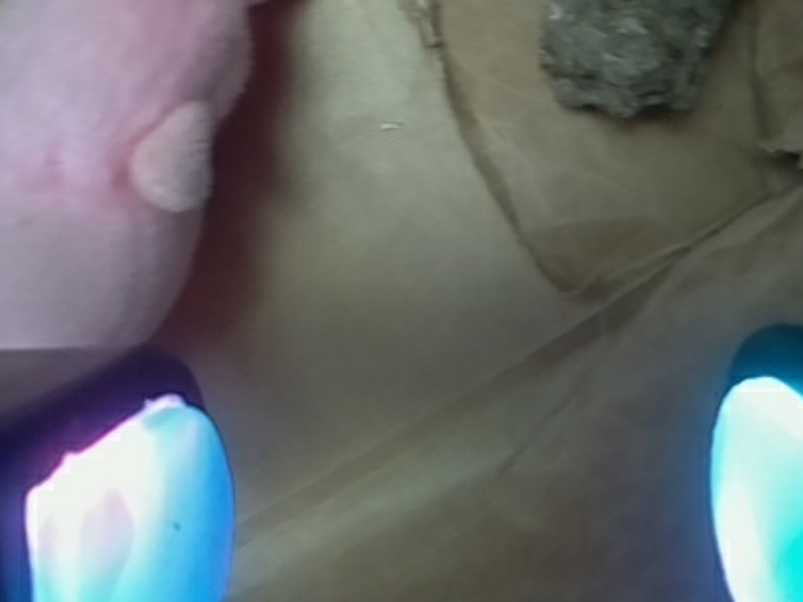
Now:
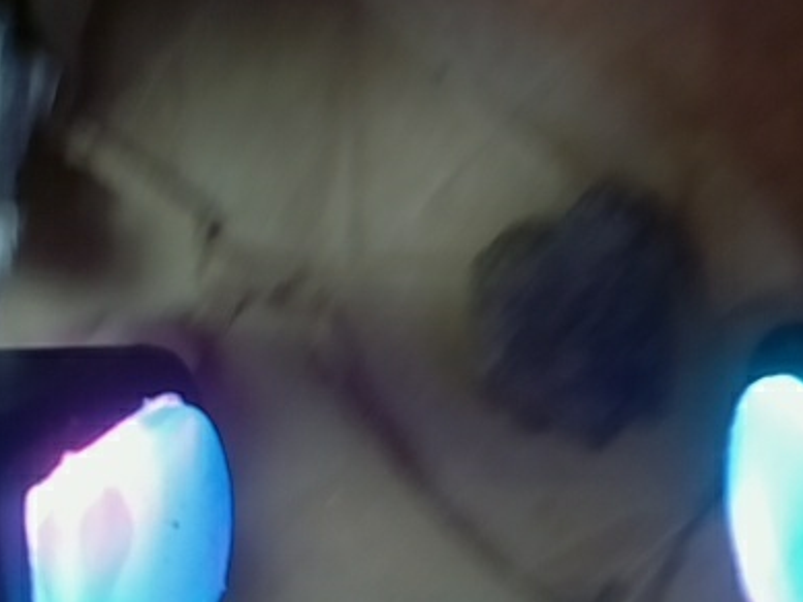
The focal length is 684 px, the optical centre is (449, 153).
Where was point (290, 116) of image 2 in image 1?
out of view
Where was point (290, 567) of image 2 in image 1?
[327, 170]
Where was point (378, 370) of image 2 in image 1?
[452, 26]
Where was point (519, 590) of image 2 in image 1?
[515, 252]
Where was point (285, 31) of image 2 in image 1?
out of view
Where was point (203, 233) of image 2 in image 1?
out of view
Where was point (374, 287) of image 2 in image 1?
out of view
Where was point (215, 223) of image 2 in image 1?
out of view
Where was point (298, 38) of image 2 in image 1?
out of view
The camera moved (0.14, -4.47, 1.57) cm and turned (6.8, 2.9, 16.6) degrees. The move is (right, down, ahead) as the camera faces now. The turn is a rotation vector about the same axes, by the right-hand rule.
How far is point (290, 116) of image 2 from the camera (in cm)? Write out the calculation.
Same point in image 1: out of view, so can't triangulate
Depth ~ 12.3 cm
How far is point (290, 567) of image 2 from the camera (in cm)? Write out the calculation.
Same point in image 1: (327, 170)
Lens distortion: too large to triangulate
Depth ~ 11.3 cm
